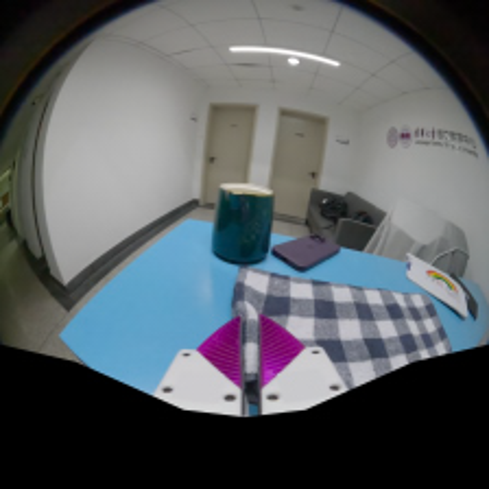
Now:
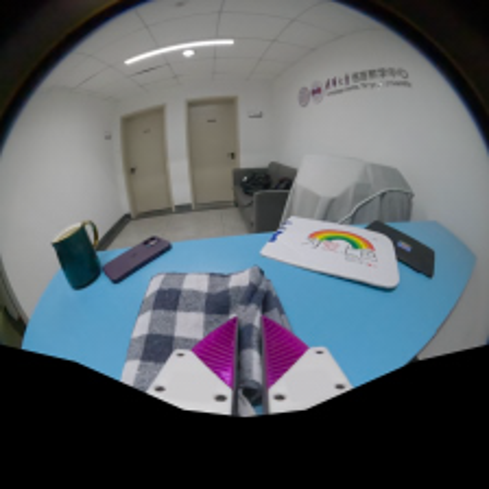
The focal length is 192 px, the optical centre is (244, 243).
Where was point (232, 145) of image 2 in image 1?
[315, 164]
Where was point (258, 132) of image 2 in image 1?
[342, 158]
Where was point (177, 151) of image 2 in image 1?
[262, 155]
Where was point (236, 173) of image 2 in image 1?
[315, 193]
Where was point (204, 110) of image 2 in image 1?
[295, 122]
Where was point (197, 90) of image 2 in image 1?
[291, 101]
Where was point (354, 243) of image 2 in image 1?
[449, 285]
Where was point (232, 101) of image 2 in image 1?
[323, 121]
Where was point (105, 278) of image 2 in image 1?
[278, 261]
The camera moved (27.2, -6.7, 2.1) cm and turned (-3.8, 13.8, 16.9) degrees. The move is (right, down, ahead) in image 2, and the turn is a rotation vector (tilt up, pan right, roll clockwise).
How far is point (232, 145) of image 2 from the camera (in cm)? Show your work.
In image 1: (315, 164)
Lens distortion: too large to triangulate
Estimated depth ≈ 327.7 cm
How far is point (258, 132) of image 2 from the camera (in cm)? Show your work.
In image 1: (342, 158)
Lens distortion: too large to triangulate
Estimated depth ≈ 314.2 cm
